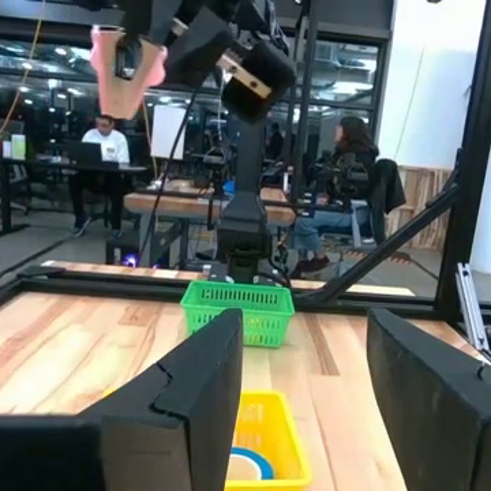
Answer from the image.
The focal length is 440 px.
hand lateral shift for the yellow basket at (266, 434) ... 0.012 m to the left
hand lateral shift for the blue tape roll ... 0.017 m to the left
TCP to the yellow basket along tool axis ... 0.211 m
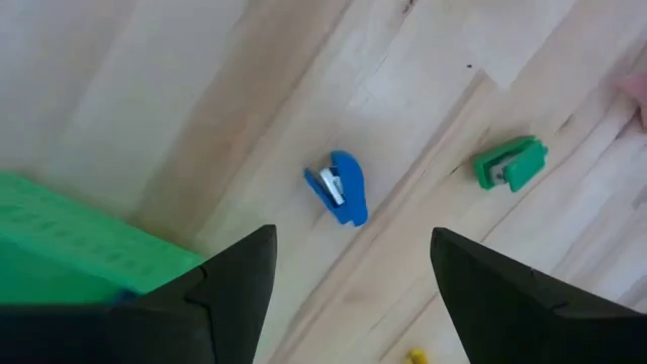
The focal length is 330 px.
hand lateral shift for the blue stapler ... 0.003 m to the left
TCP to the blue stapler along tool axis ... 0.060 m
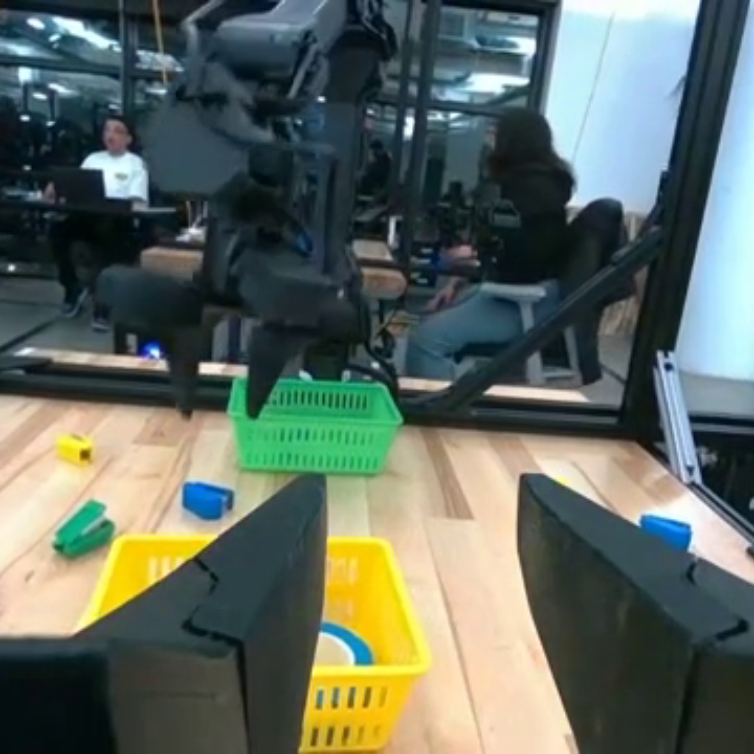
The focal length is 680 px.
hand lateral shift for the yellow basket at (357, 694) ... 0.014 m to the left
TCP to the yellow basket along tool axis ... 0.134 m
